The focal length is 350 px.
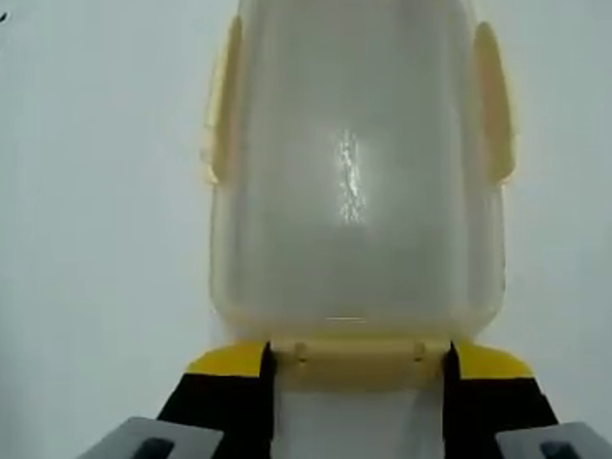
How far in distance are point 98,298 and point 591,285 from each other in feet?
0.77

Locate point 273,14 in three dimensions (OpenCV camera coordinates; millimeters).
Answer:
(-18, -98, 141)

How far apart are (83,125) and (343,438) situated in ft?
0.65

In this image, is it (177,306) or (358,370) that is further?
(177,306)

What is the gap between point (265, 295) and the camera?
13.3cm

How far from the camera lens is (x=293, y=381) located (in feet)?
0.42

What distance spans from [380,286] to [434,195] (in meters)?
0.04

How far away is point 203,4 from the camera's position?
0.515ft

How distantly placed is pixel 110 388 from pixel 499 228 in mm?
199

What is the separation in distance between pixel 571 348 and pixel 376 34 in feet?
0.56

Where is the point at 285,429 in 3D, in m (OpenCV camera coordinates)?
(-0.012, 0.087, 0.135)

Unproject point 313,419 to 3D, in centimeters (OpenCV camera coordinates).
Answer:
(0.0, 8.1, 13.4)

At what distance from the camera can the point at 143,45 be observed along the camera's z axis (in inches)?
6.27

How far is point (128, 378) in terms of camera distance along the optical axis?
146 mm

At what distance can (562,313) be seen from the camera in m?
0.12

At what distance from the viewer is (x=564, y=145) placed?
0.13 metres

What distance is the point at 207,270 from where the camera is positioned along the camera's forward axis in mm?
143

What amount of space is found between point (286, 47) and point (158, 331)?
0.453ft

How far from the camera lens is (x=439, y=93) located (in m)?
0.13

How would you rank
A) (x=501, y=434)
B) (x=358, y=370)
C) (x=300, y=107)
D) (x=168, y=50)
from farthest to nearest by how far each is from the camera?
(x=168, y=50) → (x=300, y=107) → (x=358, y=370) → (x=501, y=434)

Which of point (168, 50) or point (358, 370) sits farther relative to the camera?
point (168, 50)

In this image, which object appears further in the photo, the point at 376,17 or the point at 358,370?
the point at 376,17

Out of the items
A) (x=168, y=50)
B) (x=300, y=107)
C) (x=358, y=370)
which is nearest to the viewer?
(x=358, y=370)
